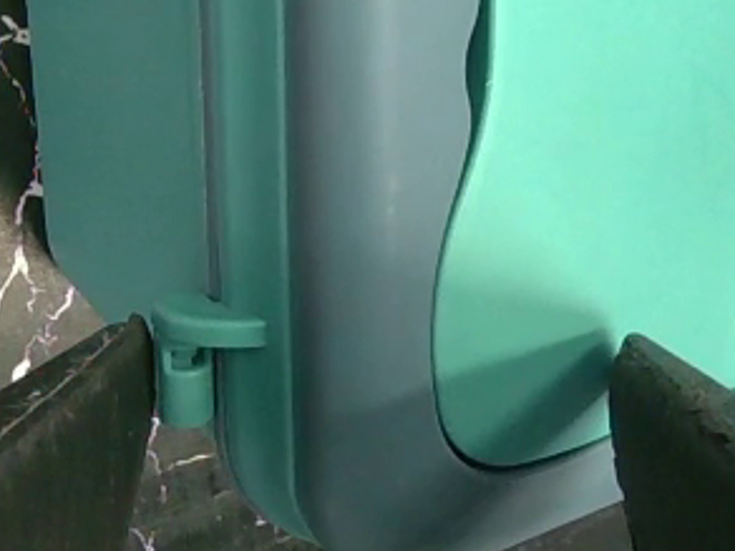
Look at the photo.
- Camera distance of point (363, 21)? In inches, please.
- 4.4 inches
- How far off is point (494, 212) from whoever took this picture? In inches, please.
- 5.1 inches
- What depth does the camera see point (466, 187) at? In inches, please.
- 4.9 inches
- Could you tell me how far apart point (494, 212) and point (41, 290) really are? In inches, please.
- 6.5 inches
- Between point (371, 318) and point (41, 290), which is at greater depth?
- point (41, 290)
